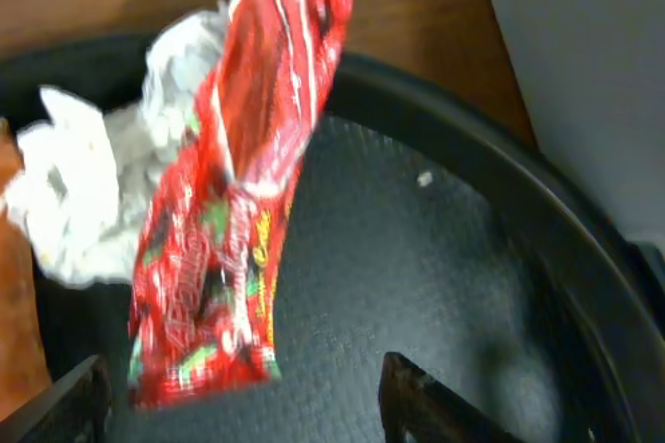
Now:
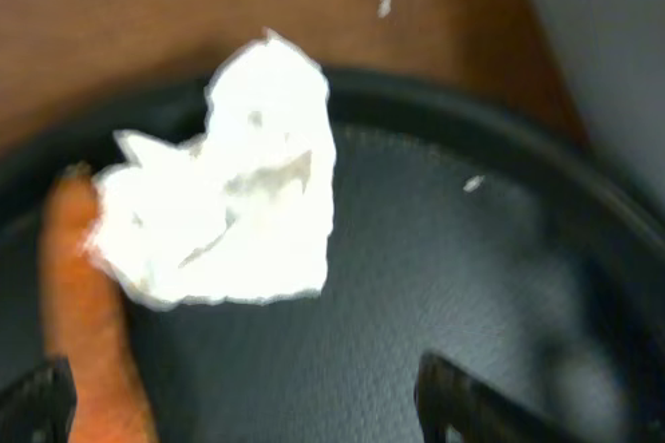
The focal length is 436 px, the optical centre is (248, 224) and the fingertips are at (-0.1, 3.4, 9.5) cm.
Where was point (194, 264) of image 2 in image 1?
[117, 239]
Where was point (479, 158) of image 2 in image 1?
[430, 155]
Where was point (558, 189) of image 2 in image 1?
[507, 188]
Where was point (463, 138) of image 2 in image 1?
[418, 129]
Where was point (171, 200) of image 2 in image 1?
[99, 166]
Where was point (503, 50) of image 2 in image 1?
[462, 47]
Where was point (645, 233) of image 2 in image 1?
[586, 237]
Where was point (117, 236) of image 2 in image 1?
[36, 201]
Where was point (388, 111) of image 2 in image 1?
[344, 93]
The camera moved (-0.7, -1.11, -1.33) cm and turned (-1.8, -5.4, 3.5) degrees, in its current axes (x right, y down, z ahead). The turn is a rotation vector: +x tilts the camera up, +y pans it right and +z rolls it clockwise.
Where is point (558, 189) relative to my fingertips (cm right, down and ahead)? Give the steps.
Same point in image 1: (507, 188)
Lens distortion: small
Corrected for the turn = (507, 188) rotated by (1.8, 5.4, -3.5) degrees = (564, 153)
Parallax in y = 153 − 189 = -36 px
Pixels from centre = 153 − 224 = -71 px
Depth = (focal length × move down − pixels from centre × move ahead) ÷ parallax = (436 × (-1.11) − (-71) × (-1.33)) ÷ (-36) = (-483.96 − 94.43) ÷ (-36) = -578.39 ÷ (-36) = 16.1 cm
Right of the camera ≈ 11.6 cm
Down from the camera ≈ -1.3 cm
From the fingertips = (right, down, depth) − fingertips = (11.6, -1.3, 16.1) − (-0.1, 3.4, 9.5) = (11.7, -4.7, 6.6) cm
Is that point where the fingertips would close? no
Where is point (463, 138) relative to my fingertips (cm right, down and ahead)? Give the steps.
Same point in image 1: (418, 129)
Lens distortion: small
Corrected for the turn = (418, 129) rotated by (1.8, 5.4, -3.5) degrees = (462, 98)
Parallax in y = 98 − 138 = -40 px
Pixels from centre = 98 − 224 = -126 px
Depth = (focal length × move down − pixels from centre × move ahead) ÷ parallax = (436 × (-1.11) − (-126) × (-1.33)) ÷ (-40) = (-483.96 − 167.58) ÷ (-40) = -651.54 ÷ (-40) = 16.3 cm
Right of the camera = (x − centre x) × depth ÷ focal length = (463 − 248) × 16.3 ÷ 436 = 8.0 cm
Down from the camera = (y − centre y) × depth ÷ focal length = (138 − 224) × 16.3 ÷ 436 = -3.2 cm
From the fingertips = (right, down, depth) − fingertips = (8.0, -3.2, 16.3) − (-0.1, 3.4, 9.5) = (8.1, -6.6, 6.8) cm
Is that point where the fingertips would close? no
